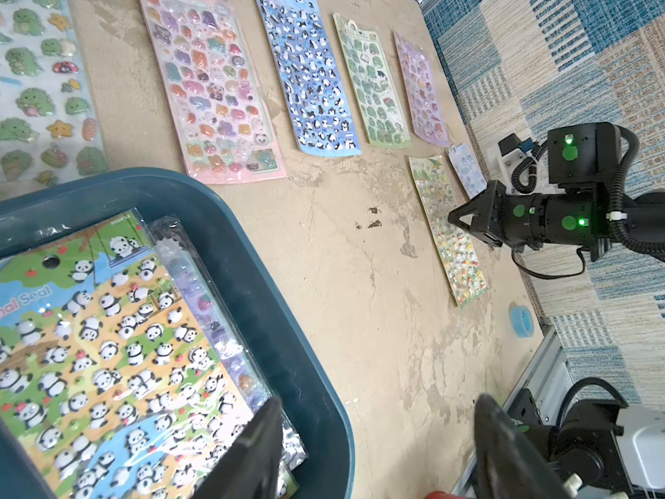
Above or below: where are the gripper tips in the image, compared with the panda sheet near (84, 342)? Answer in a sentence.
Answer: The gripper tips appear below the panda sheet near (84, 342) in the image.
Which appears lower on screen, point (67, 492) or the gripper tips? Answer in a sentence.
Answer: Point (67, 492) is lower in the photo.
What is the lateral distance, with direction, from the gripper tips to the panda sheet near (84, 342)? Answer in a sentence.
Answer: Seen from the wrist camera, the panda sheet near (84, 342) is offset from the fingertips by 17.6cm to the left.
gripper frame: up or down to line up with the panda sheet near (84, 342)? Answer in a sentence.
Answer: For pointing at the panda sheet near (84, 342), the required vertical shift in the end effector's frame is down.
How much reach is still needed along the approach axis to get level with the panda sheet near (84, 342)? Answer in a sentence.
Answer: The axial distance from the jaws to the panda sheet near (84, 342) is 8.6cm.
